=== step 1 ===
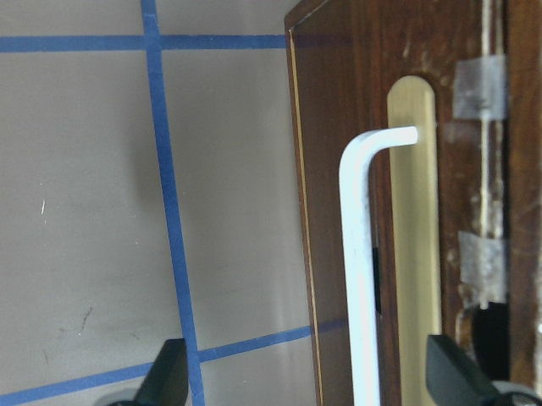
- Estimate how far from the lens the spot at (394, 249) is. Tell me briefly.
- 194 millimetres, roughly.
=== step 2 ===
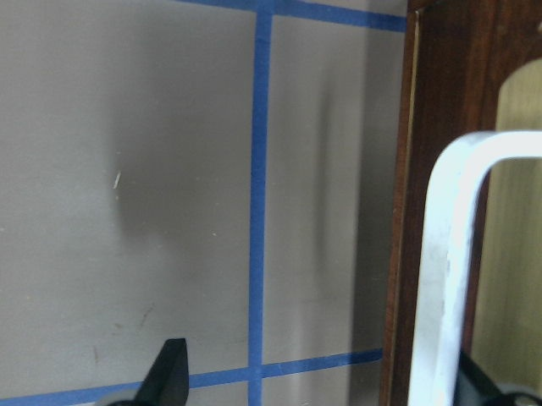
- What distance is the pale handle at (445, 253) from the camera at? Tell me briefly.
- 135 millimetres, roughly.
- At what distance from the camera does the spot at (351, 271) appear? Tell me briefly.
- It's 297 millimetres away.
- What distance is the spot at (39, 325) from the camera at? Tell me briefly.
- 238 millimetres.
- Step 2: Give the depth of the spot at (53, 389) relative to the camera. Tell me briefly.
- 250 millimetres.
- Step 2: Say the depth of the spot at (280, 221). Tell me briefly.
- I'd say 271 millimetres.
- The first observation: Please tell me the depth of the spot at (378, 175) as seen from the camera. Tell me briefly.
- Approximately 197 millimetres.
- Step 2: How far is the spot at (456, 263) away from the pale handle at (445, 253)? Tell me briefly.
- About 5 millimetres.
